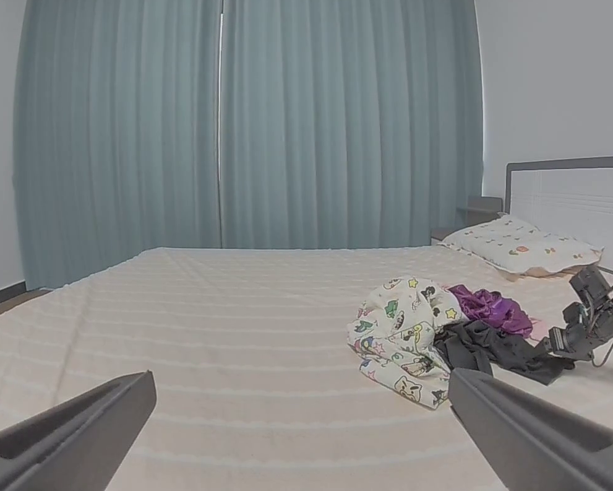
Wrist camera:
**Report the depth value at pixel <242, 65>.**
Roughly 175 cm.

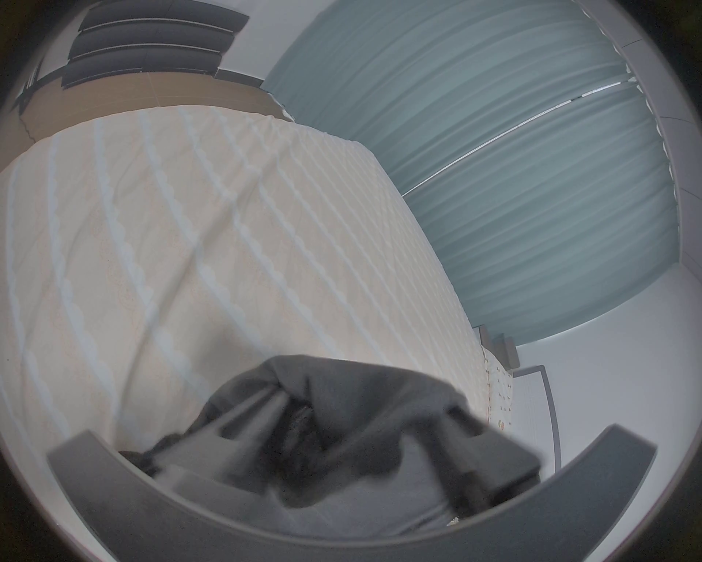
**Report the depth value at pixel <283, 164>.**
Roughly 34 cm.

